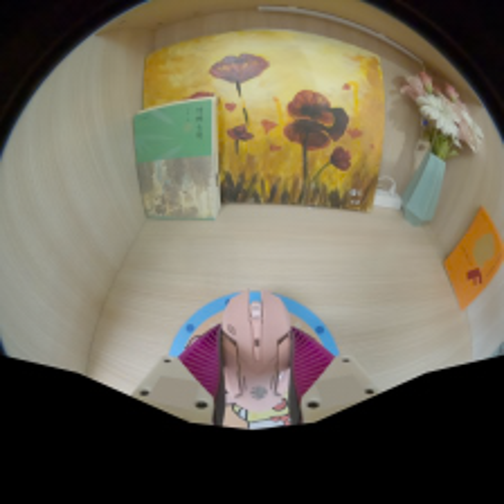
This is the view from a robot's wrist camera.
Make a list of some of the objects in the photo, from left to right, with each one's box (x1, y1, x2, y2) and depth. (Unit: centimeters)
1. green book: [133, 97, 220, 218]; 30.0 cm
2. blue round mat: [169, 290, 340, 358]; 26.1 cm
3. white power strip: [374, 176, 403, 209]; 40.4 cm

